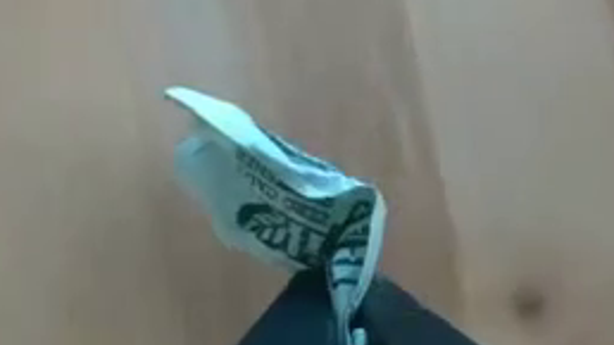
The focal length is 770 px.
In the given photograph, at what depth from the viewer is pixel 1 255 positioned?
0.117 meters

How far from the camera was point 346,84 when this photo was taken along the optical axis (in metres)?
0.118

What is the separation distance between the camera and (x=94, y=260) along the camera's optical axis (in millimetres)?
118

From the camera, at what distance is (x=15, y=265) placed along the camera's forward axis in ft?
0.385

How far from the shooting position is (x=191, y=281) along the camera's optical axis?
11.8 cm

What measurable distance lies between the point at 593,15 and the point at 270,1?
0.049 metres

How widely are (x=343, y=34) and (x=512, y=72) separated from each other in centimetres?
2.6

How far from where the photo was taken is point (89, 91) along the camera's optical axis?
118 millimetres

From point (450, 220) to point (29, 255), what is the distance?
0.065 metres

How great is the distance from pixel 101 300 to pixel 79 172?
0.020m

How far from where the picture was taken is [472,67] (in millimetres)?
118

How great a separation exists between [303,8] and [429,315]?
53mm

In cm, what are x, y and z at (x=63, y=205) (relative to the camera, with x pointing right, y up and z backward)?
(-3.7, -0.5, -11.8)

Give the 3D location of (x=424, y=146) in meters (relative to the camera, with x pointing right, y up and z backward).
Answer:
(0.018, 0.004, -0.118)

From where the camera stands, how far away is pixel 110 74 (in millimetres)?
118

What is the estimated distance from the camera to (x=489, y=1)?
119 millimetres

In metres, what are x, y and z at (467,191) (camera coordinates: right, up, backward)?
(0.024, -0.003, -0.118)

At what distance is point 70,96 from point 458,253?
64mm
